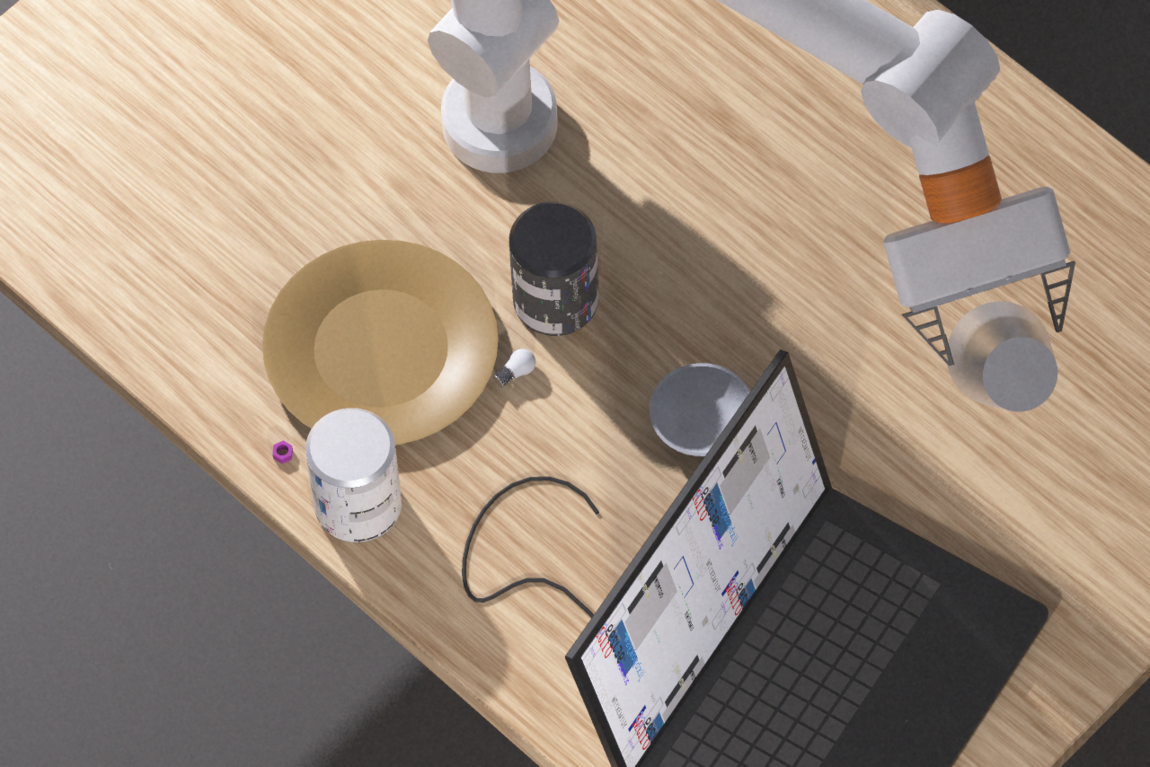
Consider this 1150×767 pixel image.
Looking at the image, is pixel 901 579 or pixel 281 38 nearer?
pixel 901 579

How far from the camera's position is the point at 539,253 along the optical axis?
3995 millimetres

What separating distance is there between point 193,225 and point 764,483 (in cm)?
59.3

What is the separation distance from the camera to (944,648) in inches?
154.40

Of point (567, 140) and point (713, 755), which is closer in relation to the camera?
point (713, 755)

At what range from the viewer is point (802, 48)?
3.801 metres

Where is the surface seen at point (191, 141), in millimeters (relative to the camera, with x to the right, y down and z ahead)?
(-338, -213, 4184)

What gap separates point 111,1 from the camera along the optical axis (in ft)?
13.961

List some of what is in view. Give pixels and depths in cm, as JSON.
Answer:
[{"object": "bulb", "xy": [516, 367], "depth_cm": 404.8}]

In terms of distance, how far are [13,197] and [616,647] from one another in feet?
2.474

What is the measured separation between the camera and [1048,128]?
4.170m

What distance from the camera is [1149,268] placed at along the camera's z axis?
13.457 ft

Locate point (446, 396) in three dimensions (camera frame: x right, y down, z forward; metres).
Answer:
(-0.109, 0.011, 4.045)

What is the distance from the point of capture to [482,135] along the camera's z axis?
13.581 ft

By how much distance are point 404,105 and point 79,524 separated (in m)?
0.704

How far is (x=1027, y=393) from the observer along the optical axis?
3.822m

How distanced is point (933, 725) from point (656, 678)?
0.774 feet
